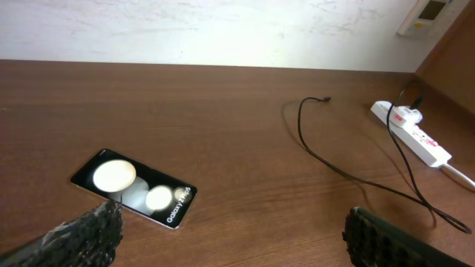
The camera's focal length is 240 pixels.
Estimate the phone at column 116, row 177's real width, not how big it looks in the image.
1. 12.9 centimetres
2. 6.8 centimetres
2.

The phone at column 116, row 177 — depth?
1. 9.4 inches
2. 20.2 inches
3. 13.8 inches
3.

